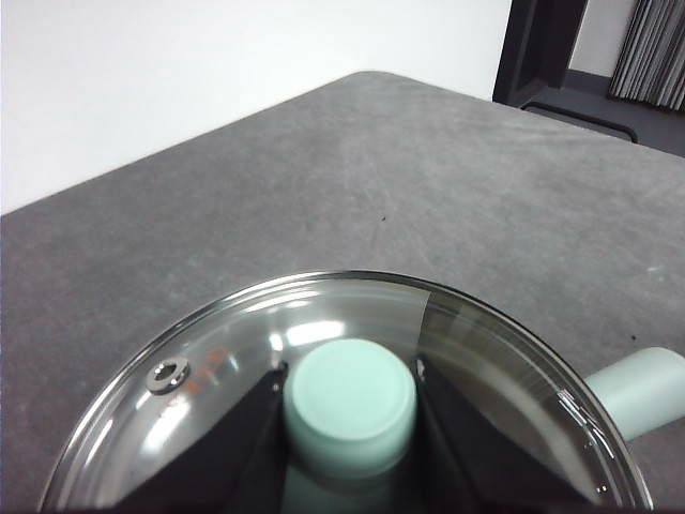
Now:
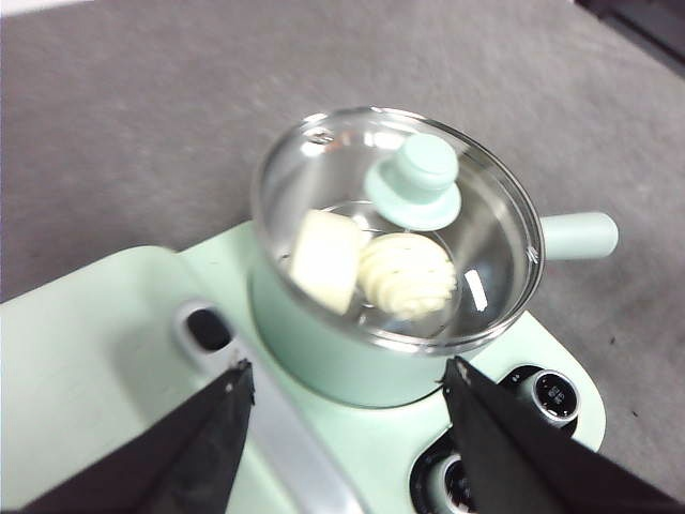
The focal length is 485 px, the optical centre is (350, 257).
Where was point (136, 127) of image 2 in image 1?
[14, 374]
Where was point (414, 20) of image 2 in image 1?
[341, 160]
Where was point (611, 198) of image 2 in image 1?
[626, 292]
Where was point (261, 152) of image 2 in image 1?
hidden
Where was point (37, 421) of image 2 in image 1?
out of view
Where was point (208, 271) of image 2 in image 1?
out of view
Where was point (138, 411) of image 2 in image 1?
out of view
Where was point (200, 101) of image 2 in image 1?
[100, 314]
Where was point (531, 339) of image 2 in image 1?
out of view
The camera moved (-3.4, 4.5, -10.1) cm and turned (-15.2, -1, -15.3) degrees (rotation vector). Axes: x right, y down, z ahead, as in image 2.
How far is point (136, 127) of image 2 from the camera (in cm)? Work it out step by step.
In image 1: (14, 374)
Lens distortion: small
With the camera's turn undone = (14, 374) rotated by (15.2, 1, 15.3) degrees = (26, 155)
Parallax in x = 26 - 136 = -110 px
Pixels from centre = 26 - 350 = -324 px
Depth = (focal length * move right - pixels from centre * move ahead) / parallax = (485 * (-3.4) - (-324) * (-10.1)) / (-110) = (-1649 - 3272.4) / (-110) = -4921.4 / (-110) = 44.7 cm
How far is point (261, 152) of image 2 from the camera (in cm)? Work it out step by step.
In image 1: hidden, so can't triangulate
Depth: about 45.9 cm
